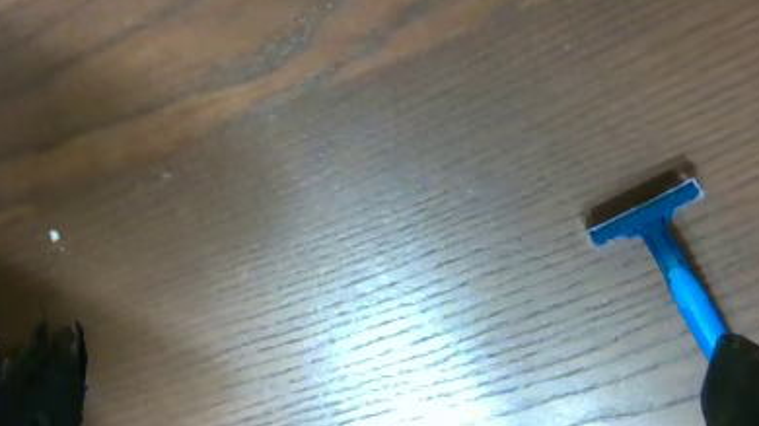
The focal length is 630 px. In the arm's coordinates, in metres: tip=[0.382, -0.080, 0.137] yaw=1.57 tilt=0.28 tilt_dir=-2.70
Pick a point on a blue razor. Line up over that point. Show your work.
Blue razor: pixel (637, 214)
Where the gripper would land: (440, 173)
Offset right in the image ≈ 0.072 m
Offset up in the image ≈ -0.012 m
Image right, in the arm's axes = (cos(yaw), sin(yaw)) = (cos(1.57), sin(1.57)) = (0.001, 1.000)
Image up, in the arm's axes = (-sin(yaw), cos(yaw)) = (-1.000, 0.001)
Move = offset right × image right + offset up × image up = 0.072 × (0.001, 1.000) + (-0.012) × (-1.000, 0.001) = (0.012, 0.072) m
Target = tip + move = (0.382, -0.080) + (0.012, 0.072) = (0.394, -0.008) m
Length of the move = √(0.012² + 0.072²) = 0.073 m
Already lined up (within 0.02 m)? 0.073 ≥ 0.02, so no
